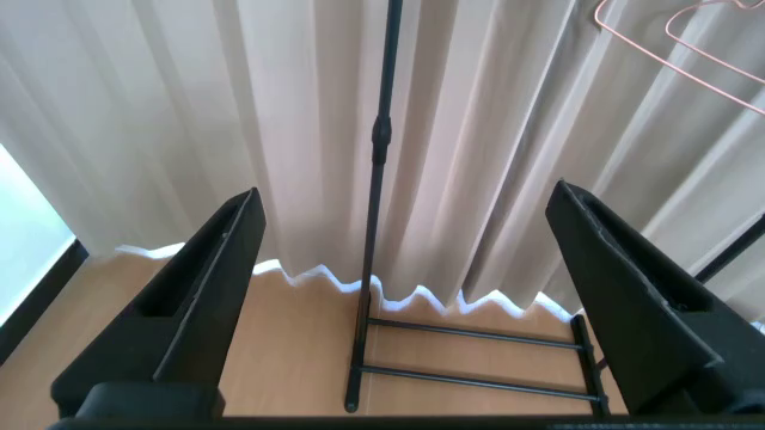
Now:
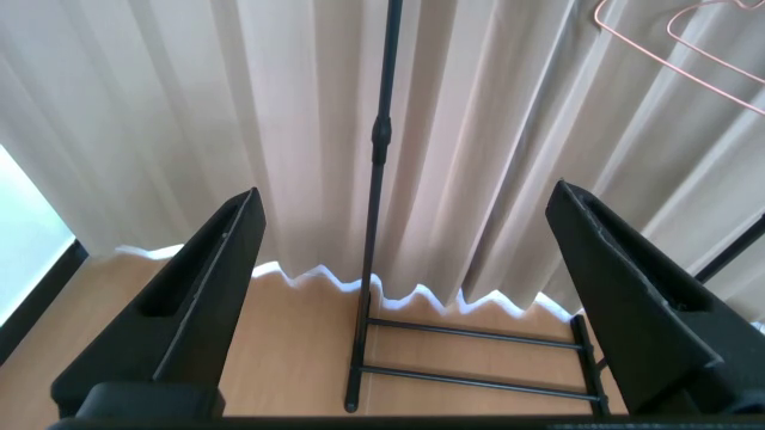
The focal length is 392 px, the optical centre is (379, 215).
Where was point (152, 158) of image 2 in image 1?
[153, 157]
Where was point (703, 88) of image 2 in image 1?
[703, 88]
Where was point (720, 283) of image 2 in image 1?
[720, 283]
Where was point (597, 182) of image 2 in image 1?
[597, 182]
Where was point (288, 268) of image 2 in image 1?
[288, 267]
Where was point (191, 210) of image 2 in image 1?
[192, 210]
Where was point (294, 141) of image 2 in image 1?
[295, 141]
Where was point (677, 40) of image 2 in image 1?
[676, 40]
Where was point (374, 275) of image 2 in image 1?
[374, 276]
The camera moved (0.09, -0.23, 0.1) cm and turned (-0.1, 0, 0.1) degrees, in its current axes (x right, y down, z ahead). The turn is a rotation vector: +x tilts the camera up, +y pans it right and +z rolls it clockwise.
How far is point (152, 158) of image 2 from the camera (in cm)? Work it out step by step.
Same point in image 1: (153, 157)
Lens distortion: small
Corrected for the turn = (153, 157) rotated by (0.1, 0, -0.1) degrees = (153, 157)
Parallax in x = 153 - 152 = 1 px, too small to triangulate
Estimated depth ≈ 109.1 cm
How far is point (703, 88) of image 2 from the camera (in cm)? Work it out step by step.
Same point in image 1: (703, 88)
Lens distortion: small
Corrected for the turn = (703, 88) rotated by (0.1, 0, -0.1) degrees = (703, 87)
Parallax in y = 87 - 88 = -1 px, too small to triangulate
Estimated depth ≈ 78.3 cm
